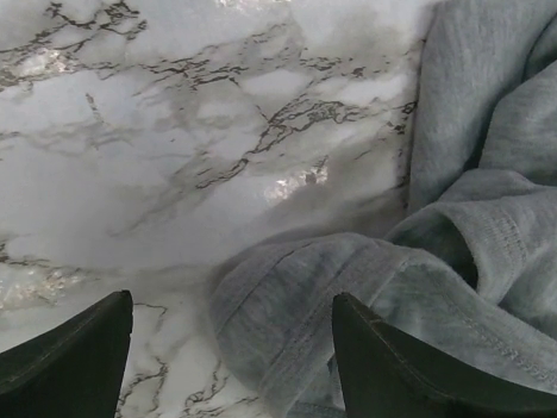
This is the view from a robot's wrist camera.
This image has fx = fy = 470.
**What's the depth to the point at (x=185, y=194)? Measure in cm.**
17.0 centimetres

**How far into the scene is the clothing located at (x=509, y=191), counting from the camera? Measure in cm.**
16.2 centimetres

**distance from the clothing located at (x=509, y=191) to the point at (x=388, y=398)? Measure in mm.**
101 millimetres

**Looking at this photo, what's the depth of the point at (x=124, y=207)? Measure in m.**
0.165 metres

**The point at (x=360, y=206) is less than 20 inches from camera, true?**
Yes

